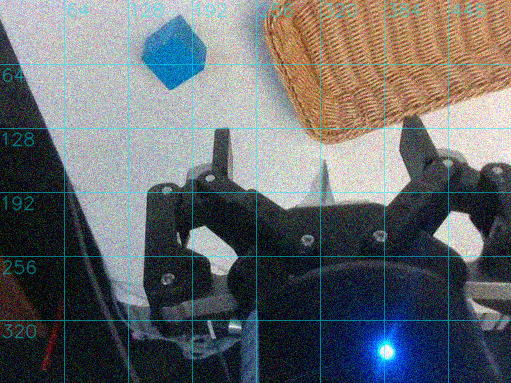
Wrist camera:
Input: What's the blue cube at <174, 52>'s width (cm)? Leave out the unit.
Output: 6.7
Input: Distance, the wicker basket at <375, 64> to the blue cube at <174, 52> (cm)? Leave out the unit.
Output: 23.5
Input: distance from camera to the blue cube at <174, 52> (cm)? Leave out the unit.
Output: 52.2
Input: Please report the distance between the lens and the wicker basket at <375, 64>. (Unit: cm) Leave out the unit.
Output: 57.6
